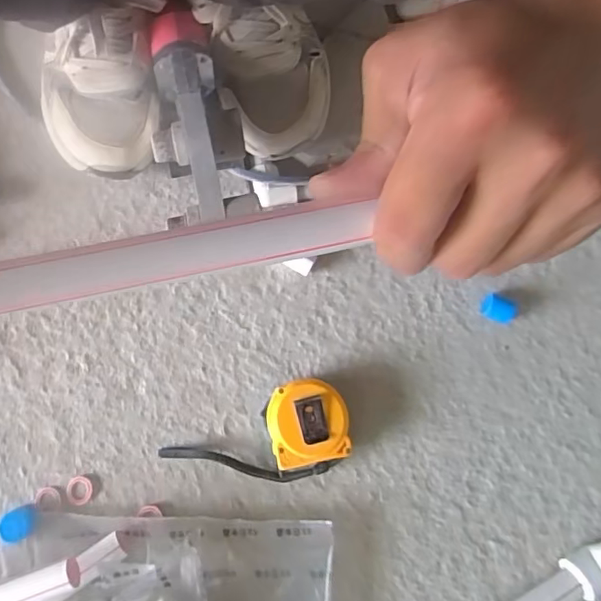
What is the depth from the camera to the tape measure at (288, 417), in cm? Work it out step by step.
Edges: (163, 458), (316, 378)
Real size parallel to the image plane ≈ 13.7 cm
Size in the image = sqrt((316 - 163)^2 + (458 - 378)^2) = 173 px
Focal length ≈ 540 px
Depth = focal length * real size / size in the image = 540 * 13.7 / 173 = 42.8 cm
